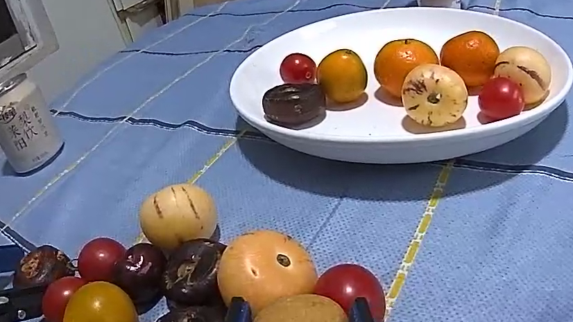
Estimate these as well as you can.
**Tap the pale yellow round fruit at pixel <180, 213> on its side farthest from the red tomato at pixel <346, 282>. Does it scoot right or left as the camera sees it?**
right

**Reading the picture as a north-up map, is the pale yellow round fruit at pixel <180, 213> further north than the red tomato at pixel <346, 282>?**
yes

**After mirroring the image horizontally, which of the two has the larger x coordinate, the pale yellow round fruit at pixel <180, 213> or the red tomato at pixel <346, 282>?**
the pale yellow round fruit

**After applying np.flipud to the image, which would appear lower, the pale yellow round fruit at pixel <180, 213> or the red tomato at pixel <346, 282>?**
the pale yellow round fruit

